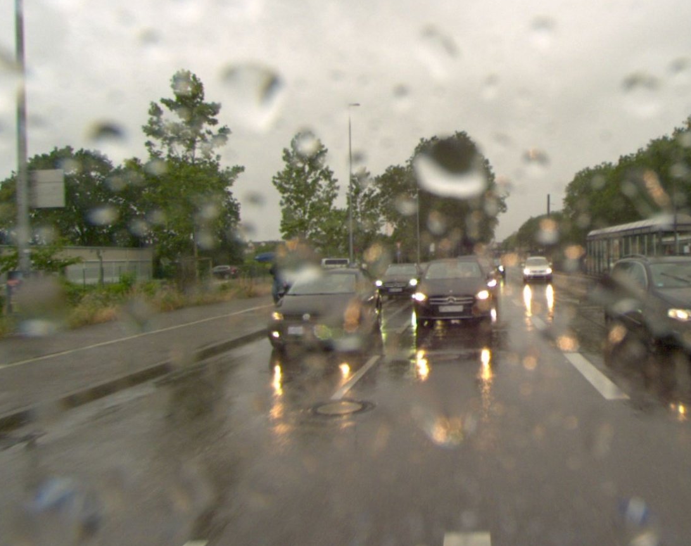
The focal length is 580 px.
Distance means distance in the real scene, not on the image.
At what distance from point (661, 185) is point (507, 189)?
19894 millimetres

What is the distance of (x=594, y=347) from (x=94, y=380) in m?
7.76

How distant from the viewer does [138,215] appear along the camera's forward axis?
258 feet

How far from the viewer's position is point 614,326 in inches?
397

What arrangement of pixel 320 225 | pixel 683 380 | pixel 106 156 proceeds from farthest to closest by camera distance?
1. pixel 106 156
2. pixel 320 225
3. pixel 683 380

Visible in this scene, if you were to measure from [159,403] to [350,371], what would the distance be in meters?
2.63

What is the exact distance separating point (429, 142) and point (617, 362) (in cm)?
6669

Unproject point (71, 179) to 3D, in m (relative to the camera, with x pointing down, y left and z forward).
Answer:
(-11.29, 31.46, 77.55)

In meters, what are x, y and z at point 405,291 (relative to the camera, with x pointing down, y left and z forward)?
(0.70, -2.56, 22.96)

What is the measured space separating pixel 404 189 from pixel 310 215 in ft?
148

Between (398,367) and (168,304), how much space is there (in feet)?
35.8

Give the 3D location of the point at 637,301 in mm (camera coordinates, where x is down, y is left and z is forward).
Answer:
(458, -4678, 8465)

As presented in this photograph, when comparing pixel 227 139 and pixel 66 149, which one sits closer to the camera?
pixel 227 139

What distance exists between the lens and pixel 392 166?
74.0m

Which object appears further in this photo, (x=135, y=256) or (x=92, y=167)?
(x=92, y=167)

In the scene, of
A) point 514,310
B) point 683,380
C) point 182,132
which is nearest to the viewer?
point 683,380

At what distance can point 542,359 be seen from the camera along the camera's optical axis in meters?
8.71

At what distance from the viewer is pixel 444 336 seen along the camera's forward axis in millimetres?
12397

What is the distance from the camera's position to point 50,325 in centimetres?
1405

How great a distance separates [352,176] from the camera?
40311 millimetres

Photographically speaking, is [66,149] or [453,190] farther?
[66,149]

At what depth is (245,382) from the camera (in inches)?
336

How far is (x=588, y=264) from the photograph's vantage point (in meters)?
39.5
